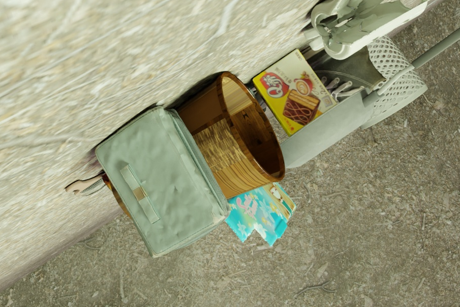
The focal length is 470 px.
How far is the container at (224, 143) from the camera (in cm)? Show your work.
Endpoints: (216, 77), (275, 182)
Actual size ≈ 13.8 cm
Size in the image = √((275 - 216)² + (182 - 77)²) = 120 px
Distance = focal length · actual size / size in the image = 470 · 13.8 / 120 = 54.0 cm
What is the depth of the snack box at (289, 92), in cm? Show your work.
Endpoints: (274, 63), (313, 119)
Actual size ≈ 10.5 cm
Size in the image = √((313 - 274)² + (119 - 63)²) = 68 px
Distance = focal length · actual size / size in the image = 470 · 10.5 / 68 = 72.6 cm
